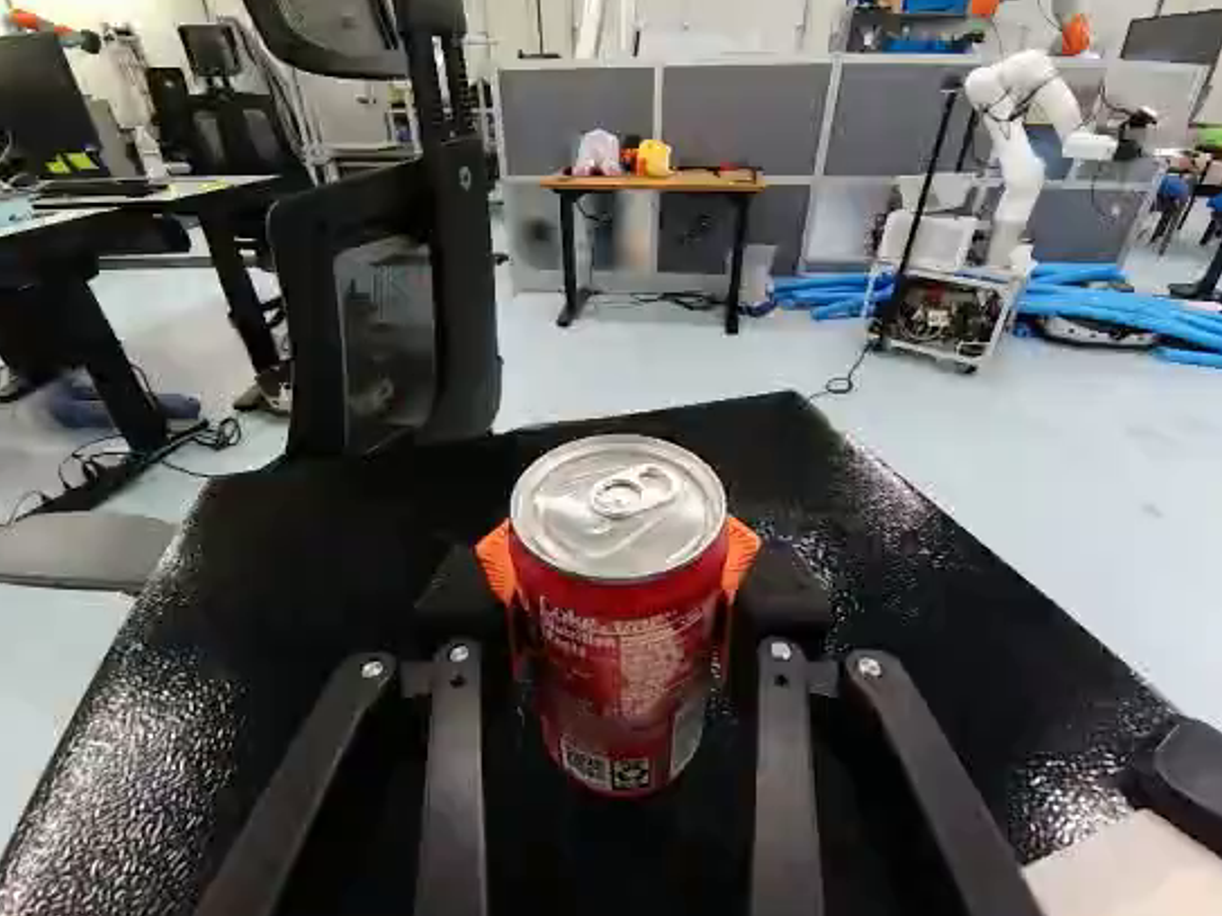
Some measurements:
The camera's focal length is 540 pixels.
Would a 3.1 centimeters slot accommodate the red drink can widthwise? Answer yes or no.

No.

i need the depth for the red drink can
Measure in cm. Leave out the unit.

12.9

